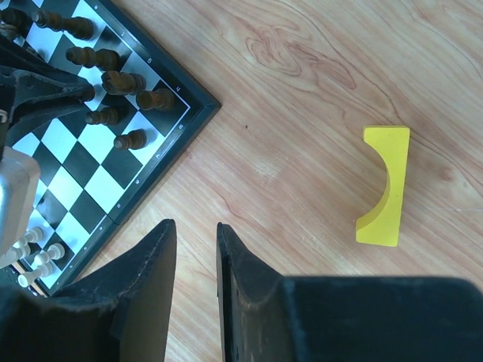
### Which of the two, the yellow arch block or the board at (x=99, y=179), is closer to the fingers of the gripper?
The yellow arch block.

